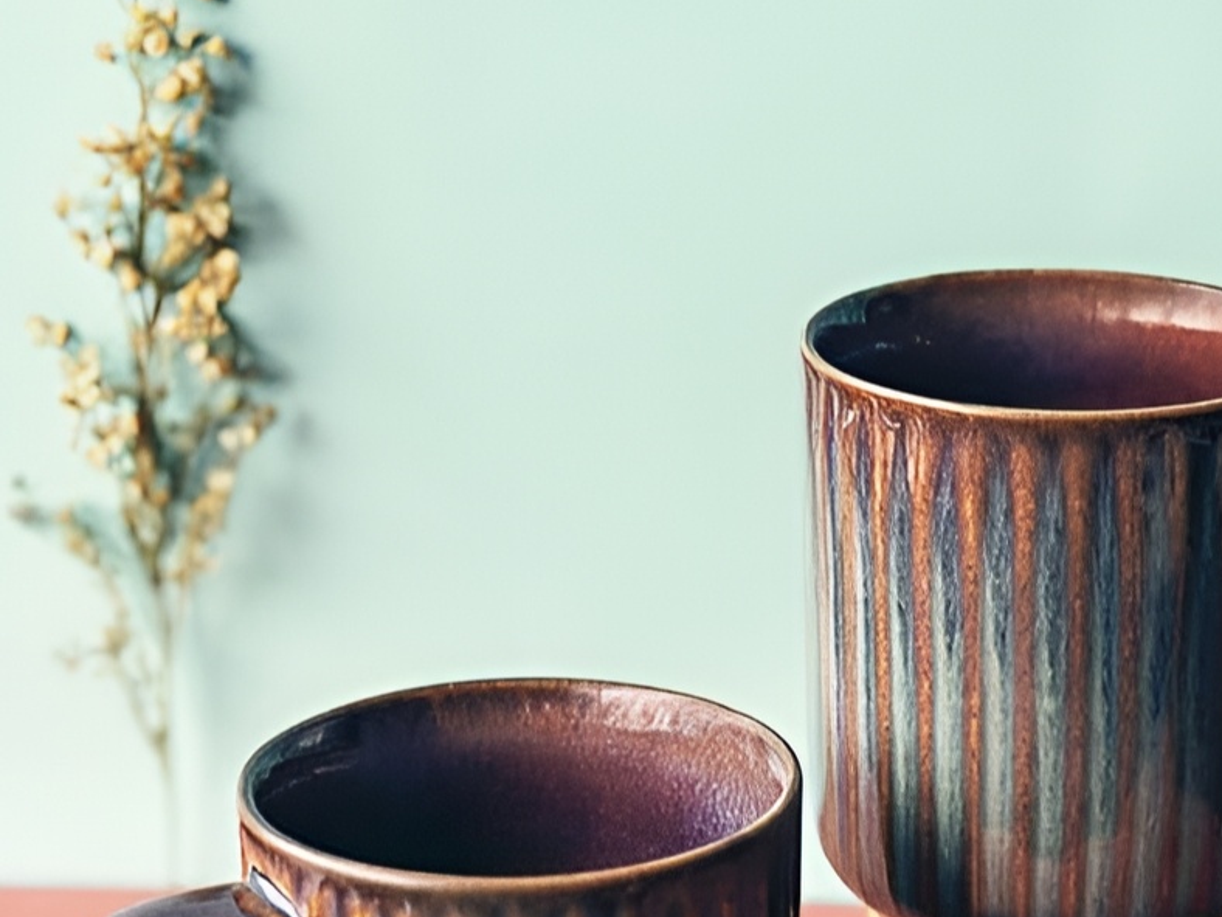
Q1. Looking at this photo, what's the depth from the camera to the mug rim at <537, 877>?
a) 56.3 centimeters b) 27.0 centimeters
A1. a) 56.3 centimeters

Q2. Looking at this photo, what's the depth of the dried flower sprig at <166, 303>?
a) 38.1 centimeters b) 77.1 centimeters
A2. b) 77.1 centimeters

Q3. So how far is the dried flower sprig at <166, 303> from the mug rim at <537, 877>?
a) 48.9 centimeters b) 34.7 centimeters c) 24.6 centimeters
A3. c) 24.6 centimeters

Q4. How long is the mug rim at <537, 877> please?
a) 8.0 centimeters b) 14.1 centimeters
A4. a) 8.0 centimeters

